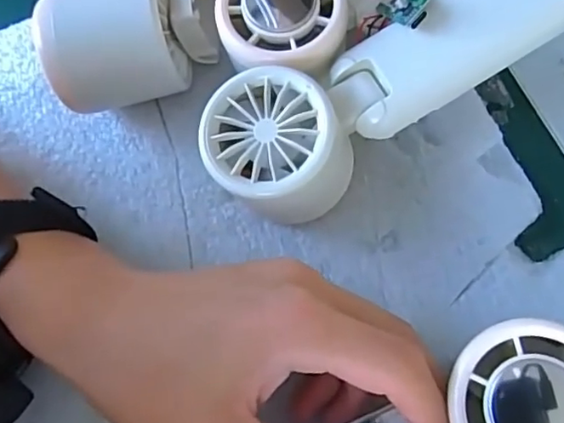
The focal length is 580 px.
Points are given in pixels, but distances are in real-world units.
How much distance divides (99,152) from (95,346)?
0.122 metres

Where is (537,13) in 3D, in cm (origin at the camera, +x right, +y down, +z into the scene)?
(10.6, -8.2, 22.6)

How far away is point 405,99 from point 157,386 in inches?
5.47

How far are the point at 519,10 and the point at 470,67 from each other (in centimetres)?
3.2

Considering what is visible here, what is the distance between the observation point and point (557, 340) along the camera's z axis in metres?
0.186

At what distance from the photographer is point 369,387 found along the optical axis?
0.630 ft

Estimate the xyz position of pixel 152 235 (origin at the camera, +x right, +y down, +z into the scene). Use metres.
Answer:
(-0.059, 0.010, 0.278)

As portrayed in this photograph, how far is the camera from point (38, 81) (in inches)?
12.27

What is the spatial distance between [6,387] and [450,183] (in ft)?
0.652

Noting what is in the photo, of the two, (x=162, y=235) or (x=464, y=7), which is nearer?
(x=464, y=7)

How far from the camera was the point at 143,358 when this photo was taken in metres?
0.196

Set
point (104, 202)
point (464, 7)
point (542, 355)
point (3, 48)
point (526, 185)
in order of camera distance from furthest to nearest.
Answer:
point (3, 48)
point (104, 202)
point (526, 185)
point (464, 7)
point (542, 355)

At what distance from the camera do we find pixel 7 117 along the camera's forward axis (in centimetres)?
31.2

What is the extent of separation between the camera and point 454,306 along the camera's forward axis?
247mm

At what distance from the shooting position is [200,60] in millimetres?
292

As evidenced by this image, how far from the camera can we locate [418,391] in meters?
0.192

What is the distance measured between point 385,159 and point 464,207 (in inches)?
1.66

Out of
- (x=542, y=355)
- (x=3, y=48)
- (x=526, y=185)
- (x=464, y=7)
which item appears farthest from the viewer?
(x=3, y=48)

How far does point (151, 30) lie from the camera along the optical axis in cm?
25.7

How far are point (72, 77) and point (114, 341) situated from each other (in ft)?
0.425

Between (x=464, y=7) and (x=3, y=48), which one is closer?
(x=464, y=7)

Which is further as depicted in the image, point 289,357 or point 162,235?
point 162,235

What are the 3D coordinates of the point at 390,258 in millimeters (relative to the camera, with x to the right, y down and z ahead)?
(49, 20, 259)
